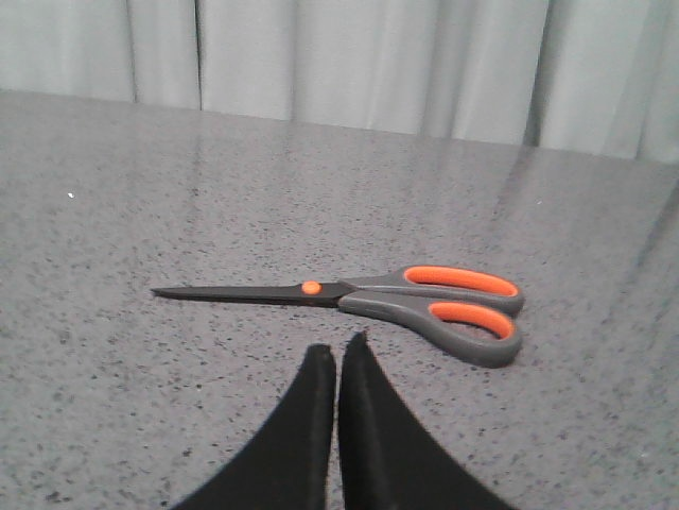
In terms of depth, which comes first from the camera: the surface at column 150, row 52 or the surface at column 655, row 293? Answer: The surface at column 655, row 293.
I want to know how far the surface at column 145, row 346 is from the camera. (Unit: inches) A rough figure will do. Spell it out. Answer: Nine inches.
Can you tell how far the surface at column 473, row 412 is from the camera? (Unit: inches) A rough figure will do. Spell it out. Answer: Nine inches.
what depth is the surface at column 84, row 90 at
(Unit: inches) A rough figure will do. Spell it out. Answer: Twenty-two inches.
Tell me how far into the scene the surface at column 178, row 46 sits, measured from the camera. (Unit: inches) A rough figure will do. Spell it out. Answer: Twenty-two inches.
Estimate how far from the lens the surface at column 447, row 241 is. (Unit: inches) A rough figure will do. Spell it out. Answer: Fifteen inches.
